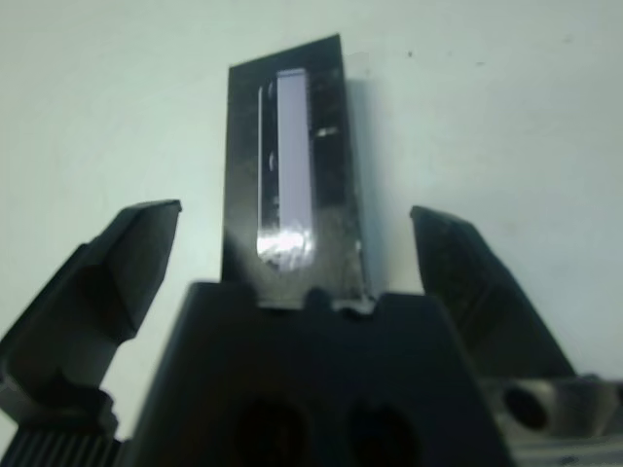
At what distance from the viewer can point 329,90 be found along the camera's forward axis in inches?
4.62

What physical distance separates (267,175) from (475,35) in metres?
0.113

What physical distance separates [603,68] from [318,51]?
0.113 meters

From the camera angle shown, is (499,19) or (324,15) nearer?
(499,19)

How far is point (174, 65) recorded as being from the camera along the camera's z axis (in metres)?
0.191

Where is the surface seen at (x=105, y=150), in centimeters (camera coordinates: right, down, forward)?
(-12.6, -5.6, 19.1)

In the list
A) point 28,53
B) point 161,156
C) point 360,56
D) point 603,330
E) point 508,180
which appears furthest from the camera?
point 28,53

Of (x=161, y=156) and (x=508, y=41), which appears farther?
(x=161, y=156)

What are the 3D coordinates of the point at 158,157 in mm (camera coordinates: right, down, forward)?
(-82, -47, 173)

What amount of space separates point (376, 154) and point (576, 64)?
0.277 ft

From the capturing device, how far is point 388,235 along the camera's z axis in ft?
0.383

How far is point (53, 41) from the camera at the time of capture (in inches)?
10.27

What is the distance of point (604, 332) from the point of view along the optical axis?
0.087 metres

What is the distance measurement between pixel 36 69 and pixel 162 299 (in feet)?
0.899

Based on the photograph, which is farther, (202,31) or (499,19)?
(202,31)

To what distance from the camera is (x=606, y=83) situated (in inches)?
4.09

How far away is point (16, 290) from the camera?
0.592 ft

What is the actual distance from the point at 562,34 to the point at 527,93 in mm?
33

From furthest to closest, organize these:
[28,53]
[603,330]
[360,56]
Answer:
[28,53]
[360,56]
[603,330]

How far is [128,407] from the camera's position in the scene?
0.134m

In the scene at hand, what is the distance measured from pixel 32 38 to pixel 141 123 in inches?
9.04

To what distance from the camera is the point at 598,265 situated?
0.092 meters

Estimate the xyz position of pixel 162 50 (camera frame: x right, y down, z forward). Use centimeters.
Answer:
(-9.3, -12.9, 20.0)
